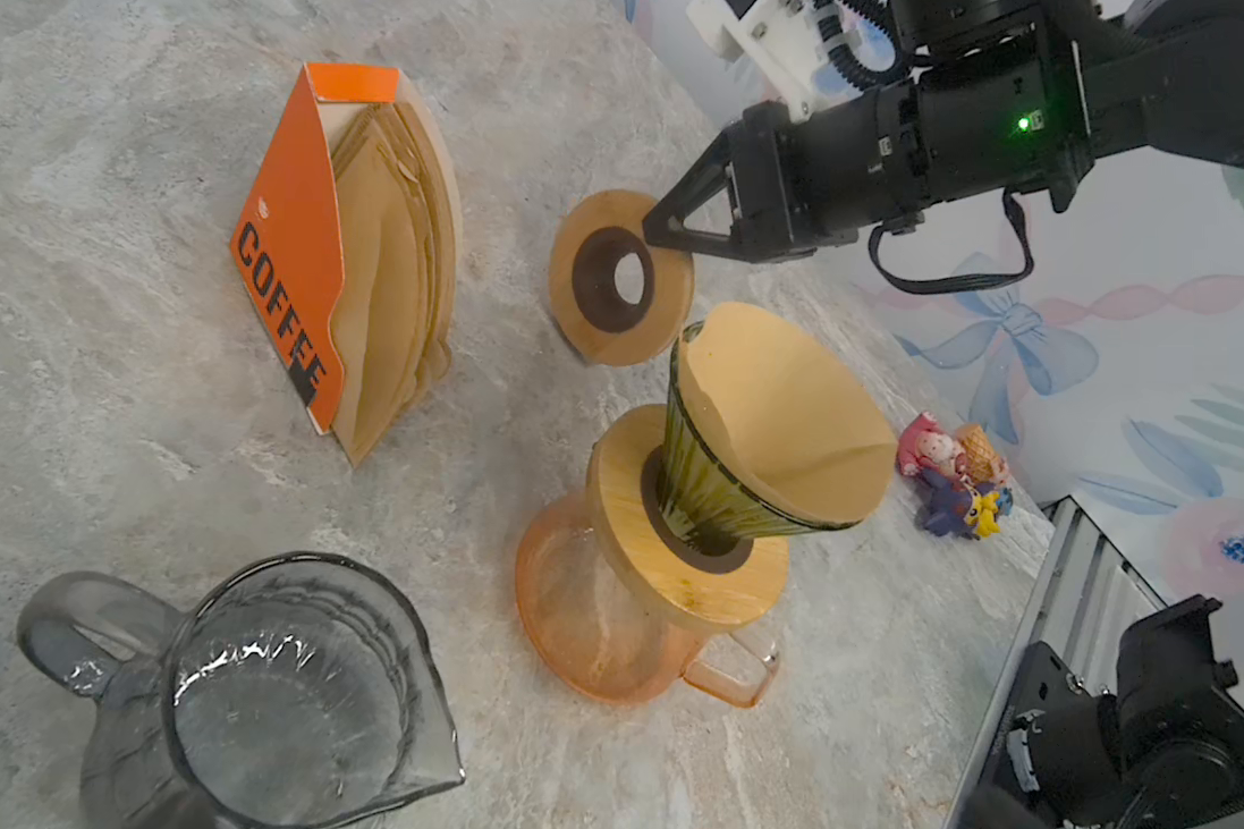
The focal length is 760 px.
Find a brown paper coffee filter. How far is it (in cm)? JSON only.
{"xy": [783, 409], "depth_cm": 32.6}
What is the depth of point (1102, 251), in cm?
65.0
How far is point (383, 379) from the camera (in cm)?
36.9
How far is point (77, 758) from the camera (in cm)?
26.9
